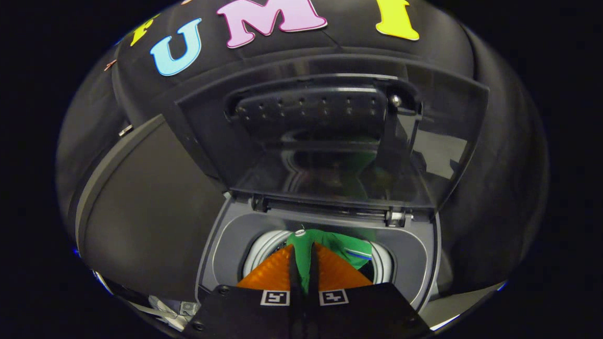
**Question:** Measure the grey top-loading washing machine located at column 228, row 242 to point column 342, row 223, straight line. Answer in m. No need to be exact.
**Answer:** 0.21 meters

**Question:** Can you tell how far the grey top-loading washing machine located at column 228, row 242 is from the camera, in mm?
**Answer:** 265 millimeters

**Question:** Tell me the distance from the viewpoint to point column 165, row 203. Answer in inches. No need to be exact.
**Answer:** 8 inches

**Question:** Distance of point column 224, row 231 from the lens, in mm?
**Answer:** 263 millimeters

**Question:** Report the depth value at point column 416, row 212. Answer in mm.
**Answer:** 210 millimeters

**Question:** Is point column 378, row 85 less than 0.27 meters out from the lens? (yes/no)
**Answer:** Yes

